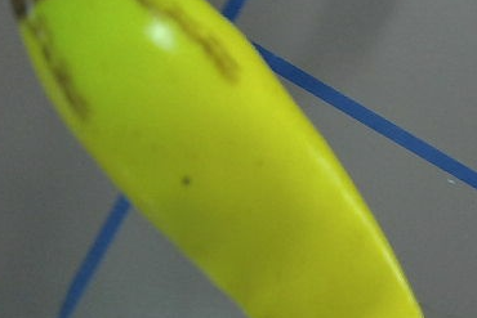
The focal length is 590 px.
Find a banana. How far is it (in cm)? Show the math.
Position in the image: (249, 192)
Edge pixels: (159, 228), (302, 111)
Size in the image = √((302 - 159)² + (228 - 111)²) = 185 px
Actual size ≈ 3.7 cm
Distance = focal length × actual size / size in the image = 590 × 3.7 / 185 = 11.8 cm
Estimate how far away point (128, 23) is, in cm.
11.1
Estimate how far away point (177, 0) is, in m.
0.118
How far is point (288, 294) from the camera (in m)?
0.119
